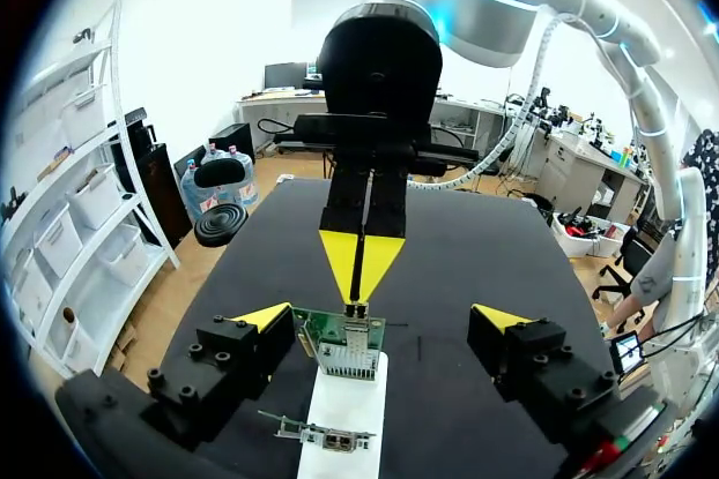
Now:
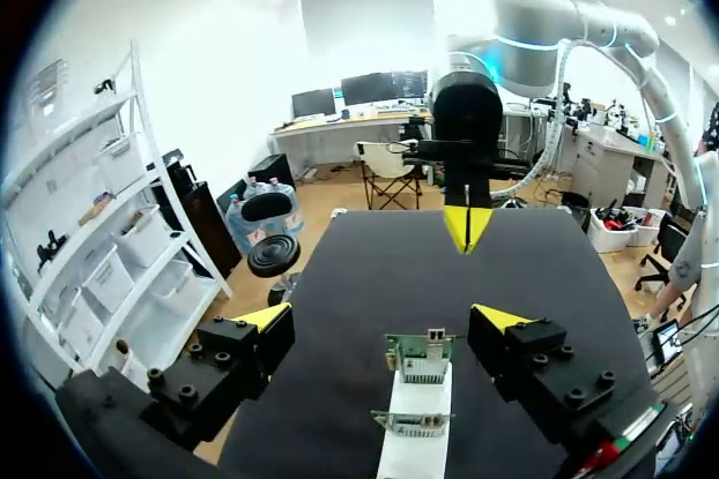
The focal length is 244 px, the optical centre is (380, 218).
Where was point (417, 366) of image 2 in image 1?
[337, 355]
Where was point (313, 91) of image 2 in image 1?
[288, 64]
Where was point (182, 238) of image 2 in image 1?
[133, 200]
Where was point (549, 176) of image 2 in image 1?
[514, 176]
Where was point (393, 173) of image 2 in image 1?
hidden
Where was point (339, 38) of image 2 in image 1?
[323, 14]
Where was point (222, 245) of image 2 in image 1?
[174, 212]
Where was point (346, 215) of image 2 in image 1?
[292, 181]
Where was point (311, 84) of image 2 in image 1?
[286, 56]
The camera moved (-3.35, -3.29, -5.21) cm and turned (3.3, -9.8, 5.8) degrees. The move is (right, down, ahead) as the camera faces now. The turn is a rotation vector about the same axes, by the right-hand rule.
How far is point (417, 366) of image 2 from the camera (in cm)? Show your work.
Match in image 1: (337, 355)
Lens distortion: too large to triangulate
Depth: about 22.6 cm
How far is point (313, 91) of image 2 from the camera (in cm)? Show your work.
Match in image 1: (288, 64)
Lens distortion: too large to triangulate
Depth: about 271.5 cm
